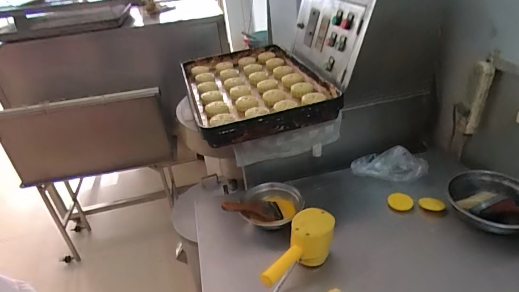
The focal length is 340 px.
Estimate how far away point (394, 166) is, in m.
0.977
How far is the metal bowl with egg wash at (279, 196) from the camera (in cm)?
90.2
